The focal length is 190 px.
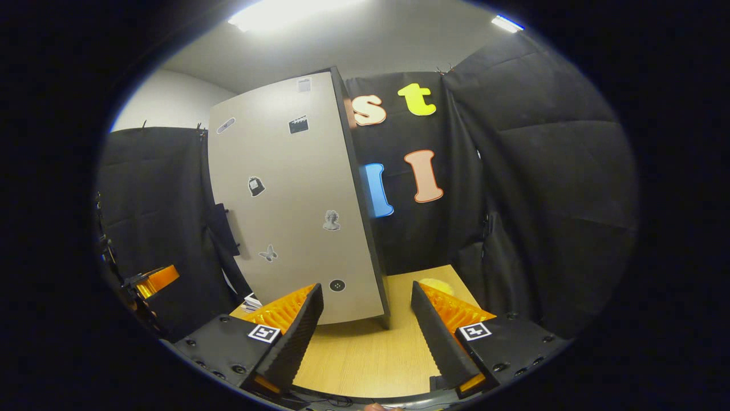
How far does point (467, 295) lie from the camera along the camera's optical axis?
20.91 inches

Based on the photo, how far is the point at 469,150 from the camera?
74.2 cm

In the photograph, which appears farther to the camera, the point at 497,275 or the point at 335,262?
the point at 497,275

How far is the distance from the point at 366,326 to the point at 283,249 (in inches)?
17.53

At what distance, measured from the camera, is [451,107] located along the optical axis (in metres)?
0.753

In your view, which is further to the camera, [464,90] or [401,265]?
[401,265]

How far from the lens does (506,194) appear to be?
0.597m

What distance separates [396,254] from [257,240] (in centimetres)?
72.6

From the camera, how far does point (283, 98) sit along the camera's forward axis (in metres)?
0.324

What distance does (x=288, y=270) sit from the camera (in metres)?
0.408

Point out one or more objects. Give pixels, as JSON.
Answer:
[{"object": "wooden table", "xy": [365, 354]}]

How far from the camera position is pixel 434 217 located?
0.898 m

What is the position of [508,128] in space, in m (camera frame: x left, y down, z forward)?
(-0.541, -0.355, 0.469)

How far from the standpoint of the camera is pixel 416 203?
2.921ft

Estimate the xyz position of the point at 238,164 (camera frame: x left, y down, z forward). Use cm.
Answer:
(31.1, -12.4, 34.7)

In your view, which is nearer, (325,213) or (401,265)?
(325,213)

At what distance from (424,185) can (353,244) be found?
1.991 feet

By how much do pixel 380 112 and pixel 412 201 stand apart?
0.556 m
